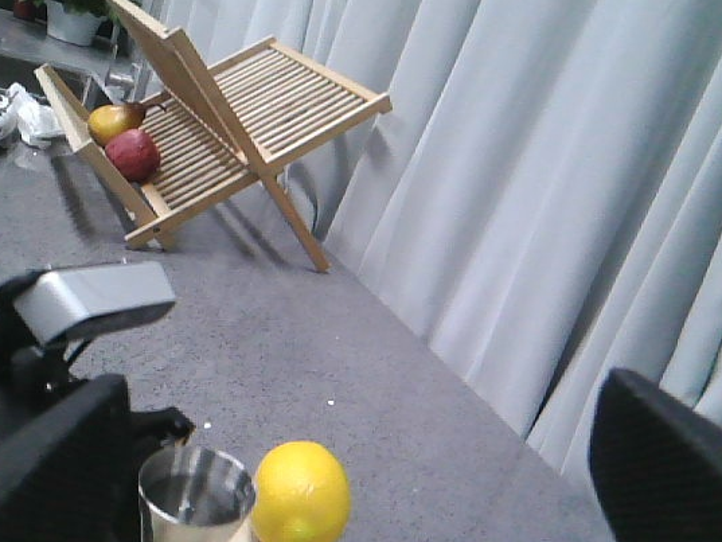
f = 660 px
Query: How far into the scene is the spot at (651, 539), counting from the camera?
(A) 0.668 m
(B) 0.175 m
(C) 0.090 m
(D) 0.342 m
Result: C
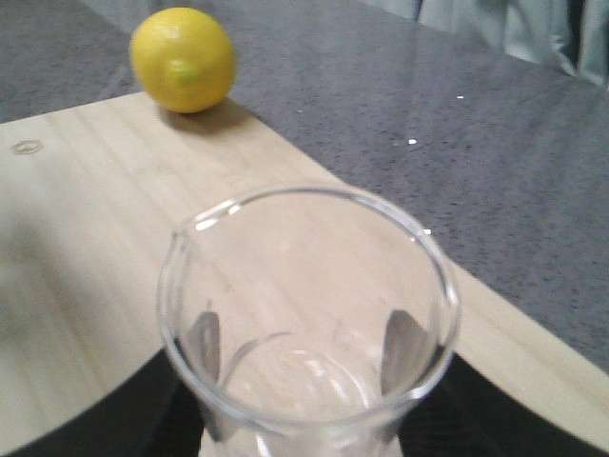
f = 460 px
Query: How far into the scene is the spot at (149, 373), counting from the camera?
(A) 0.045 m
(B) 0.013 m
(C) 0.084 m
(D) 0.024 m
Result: C
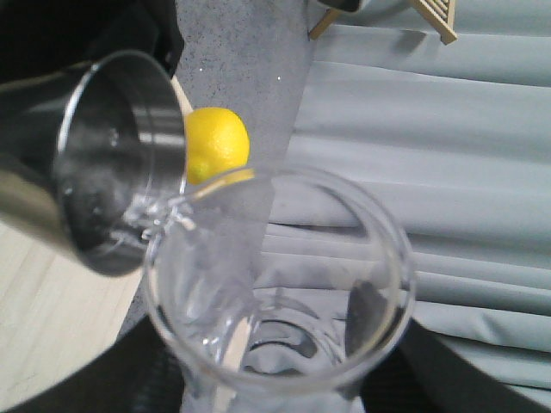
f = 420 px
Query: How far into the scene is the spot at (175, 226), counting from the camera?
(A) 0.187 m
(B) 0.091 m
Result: B
